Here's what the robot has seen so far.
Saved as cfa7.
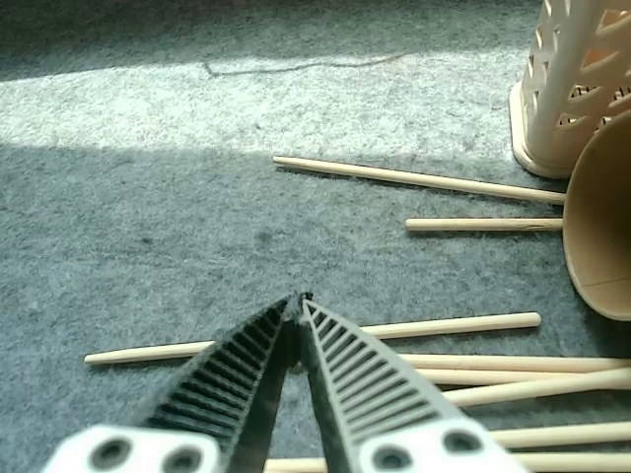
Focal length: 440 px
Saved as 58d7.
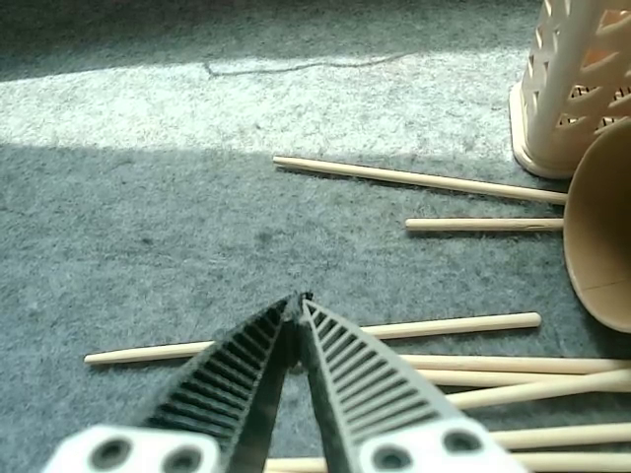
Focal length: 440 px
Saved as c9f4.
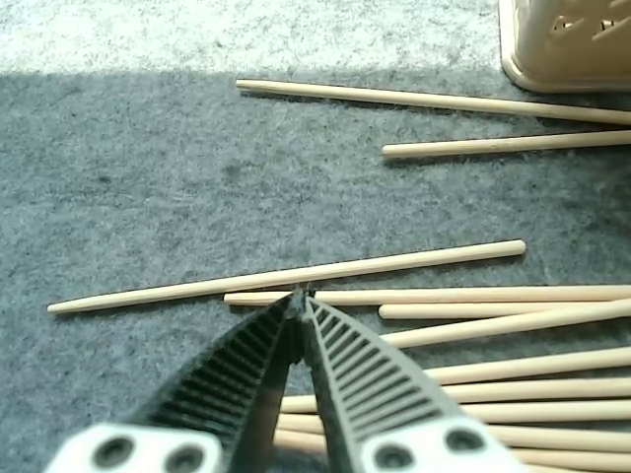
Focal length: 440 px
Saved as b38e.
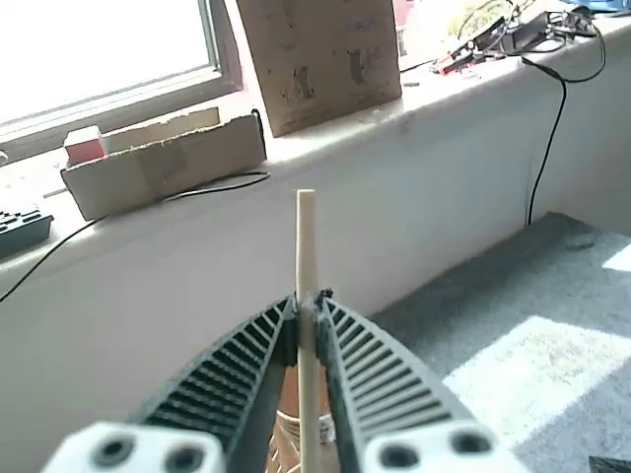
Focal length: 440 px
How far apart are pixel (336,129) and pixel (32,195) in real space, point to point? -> About 14.3 inches
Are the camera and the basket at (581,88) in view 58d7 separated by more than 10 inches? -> No
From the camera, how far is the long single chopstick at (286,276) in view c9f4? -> About 6.9 inches
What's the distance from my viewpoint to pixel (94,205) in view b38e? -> About 15.8 inches
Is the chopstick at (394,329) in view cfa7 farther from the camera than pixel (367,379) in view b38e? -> Yes
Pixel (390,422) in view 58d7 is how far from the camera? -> About 3.1 inches
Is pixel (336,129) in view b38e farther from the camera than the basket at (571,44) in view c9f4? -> Yes
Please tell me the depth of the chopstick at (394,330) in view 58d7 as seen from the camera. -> About 7.2 inches
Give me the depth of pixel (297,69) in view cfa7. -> About 11.6 inches
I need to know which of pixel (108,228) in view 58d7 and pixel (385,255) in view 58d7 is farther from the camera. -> Pixel (108,228) in view 58d7
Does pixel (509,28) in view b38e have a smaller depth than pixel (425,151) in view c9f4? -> No
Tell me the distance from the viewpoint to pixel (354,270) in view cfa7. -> About 8.0 inches
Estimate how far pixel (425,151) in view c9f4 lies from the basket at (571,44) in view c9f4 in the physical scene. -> About 2.7 inches
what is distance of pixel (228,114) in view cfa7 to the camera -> About 10.9 inches
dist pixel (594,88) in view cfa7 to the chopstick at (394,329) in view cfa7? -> About 4.9 inches
